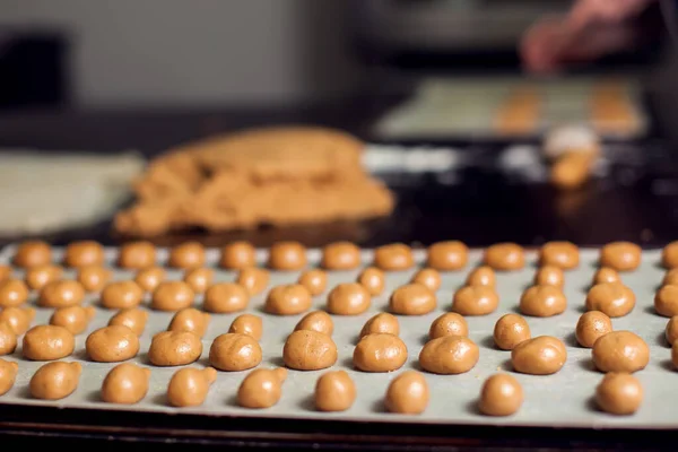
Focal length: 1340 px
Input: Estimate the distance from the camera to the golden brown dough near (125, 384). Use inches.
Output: 27.4 inches
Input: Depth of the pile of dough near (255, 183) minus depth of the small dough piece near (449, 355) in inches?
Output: 14.3 inches
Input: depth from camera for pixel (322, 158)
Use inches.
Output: 43.5 inches
